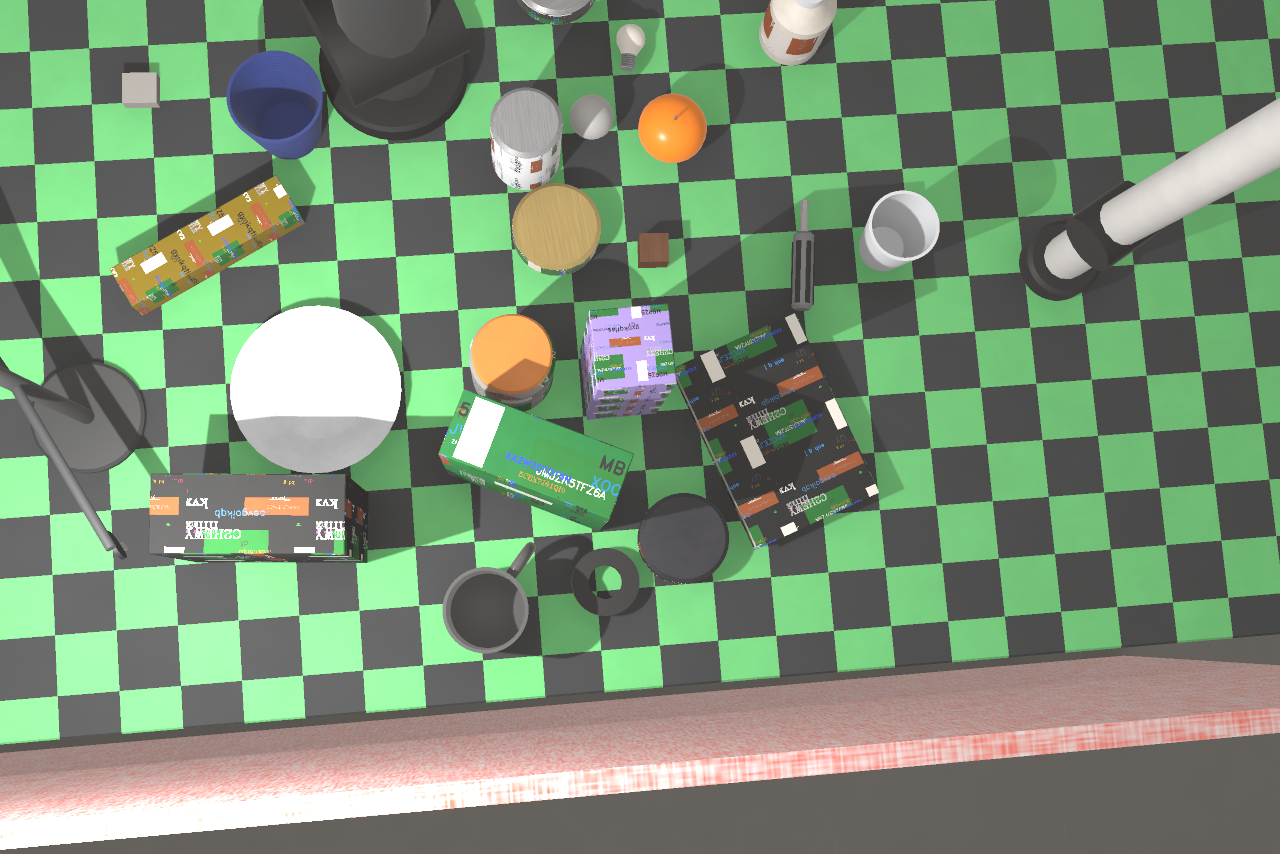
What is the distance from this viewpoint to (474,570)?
4.811ft

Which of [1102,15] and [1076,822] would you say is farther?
[1076,822]

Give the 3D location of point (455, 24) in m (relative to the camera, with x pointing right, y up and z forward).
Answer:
(-0.163, 0.356, 1.466)

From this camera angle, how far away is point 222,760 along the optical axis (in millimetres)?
1738

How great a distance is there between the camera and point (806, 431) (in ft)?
5.211

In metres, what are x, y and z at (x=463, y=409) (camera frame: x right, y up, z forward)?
(-0.148, 0.015, 1.396)

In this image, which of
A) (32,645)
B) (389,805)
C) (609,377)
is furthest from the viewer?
(32,645)

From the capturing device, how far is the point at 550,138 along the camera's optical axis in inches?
59.16

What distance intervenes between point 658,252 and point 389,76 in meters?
0.305

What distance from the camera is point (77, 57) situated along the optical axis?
1.603 metres

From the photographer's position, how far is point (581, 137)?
163.0 centimetres

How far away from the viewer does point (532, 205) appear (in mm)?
1583

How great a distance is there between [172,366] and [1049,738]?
867 mm

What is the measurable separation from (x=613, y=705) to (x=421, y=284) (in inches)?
30.11

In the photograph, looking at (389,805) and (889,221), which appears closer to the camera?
(389,805)

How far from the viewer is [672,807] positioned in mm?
2279

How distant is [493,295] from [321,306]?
0.538ft
